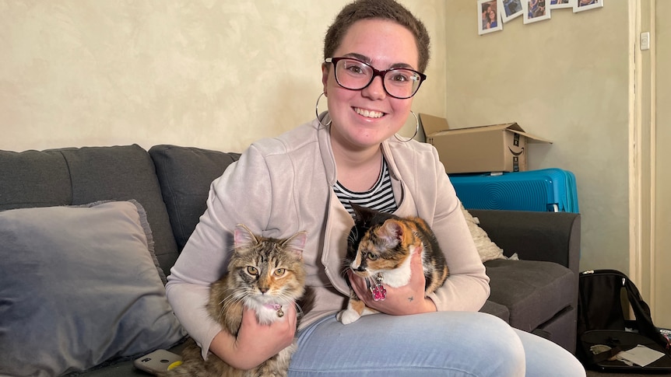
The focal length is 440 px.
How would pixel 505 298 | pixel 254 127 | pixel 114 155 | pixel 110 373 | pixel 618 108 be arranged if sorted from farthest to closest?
pixel 618 108 > pixel 254 127 > pixel 505 298 > pixel 114 155 > pixel 110 373

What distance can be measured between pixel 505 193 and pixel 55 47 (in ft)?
8.42

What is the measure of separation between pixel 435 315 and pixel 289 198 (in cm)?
44

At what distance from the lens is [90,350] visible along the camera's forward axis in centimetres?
111

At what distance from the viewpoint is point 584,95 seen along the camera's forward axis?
122 inches

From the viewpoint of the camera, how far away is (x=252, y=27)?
89.7 inches

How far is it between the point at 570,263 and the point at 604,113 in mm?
1294

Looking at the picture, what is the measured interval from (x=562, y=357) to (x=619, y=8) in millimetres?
2858

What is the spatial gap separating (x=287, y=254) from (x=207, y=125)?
48.6 inches

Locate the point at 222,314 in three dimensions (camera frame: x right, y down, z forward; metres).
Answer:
(-0.26, 0.29, 1.01)

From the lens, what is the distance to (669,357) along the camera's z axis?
234 cm

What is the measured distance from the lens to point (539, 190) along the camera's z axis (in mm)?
2801

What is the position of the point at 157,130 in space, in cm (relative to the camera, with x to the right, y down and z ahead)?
(-77, -25, 190)

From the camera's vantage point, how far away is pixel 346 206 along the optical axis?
1.20 meters

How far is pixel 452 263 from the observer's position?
1.29m

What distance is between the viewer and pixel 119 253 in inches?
49.0

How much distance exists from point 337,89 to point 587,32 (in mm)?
2749

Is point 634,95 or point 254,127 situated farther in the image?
point 634,95

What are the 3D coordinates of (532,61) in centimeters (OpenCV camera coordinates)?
(148, -96, 331)

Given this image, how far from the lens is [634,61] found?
296cm

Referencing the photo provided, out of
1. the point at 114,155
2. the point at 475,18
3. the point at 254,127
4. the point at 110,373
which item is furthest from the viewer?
the point at 475,18

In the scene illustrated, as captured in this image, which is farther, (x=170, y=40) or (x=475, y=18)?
(x=475, y=18)

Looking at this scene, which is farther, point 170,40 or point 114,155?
point 170,40
